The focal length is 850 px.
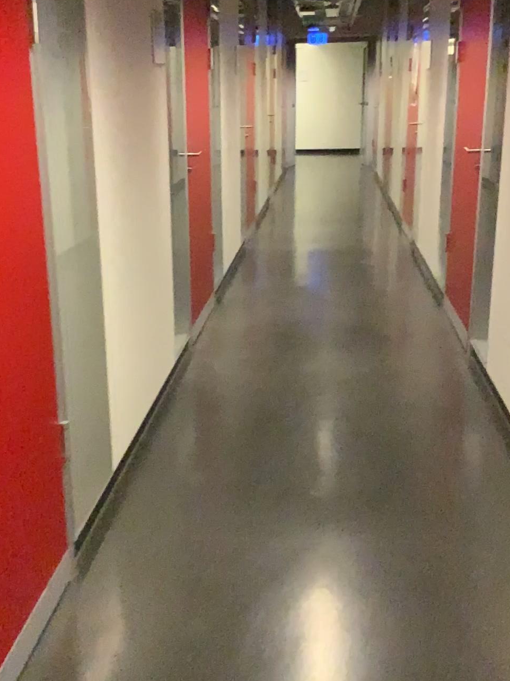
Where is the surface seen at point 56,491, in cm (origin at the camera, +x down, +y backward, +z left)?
(43, -239, 56)

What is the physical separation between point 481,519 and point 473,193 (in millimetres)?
2012

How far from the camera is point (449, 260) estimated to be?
4.85 m

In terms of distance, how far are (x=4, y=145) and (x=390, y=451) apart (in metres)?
2.01

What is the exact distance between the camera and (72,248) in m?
2.46

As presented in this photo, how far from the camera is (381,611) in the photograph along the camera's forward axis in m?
2.36

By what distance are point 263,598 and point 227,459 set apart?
3.14 feet

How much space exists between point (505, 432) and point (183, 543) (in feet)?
4.89

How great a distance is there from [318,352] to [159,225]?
3.66ft

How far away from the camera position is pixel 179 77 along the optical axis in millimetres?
4346

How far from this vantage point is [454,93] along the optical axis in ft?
16.1

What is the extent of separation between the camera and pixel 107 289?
2926 millimetres

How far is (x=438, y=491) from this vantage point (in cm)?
304

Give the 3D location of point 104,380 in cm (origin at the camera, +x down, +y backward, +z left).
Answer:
(14, -288, 52)

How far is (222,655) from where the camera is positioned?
7.14 ft

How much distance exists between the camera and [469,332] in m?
4.50

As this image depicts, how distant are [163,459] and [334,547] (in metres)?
0.91

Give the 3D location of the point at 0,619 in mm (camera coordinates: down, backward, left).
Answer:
(658, -2000, 602)
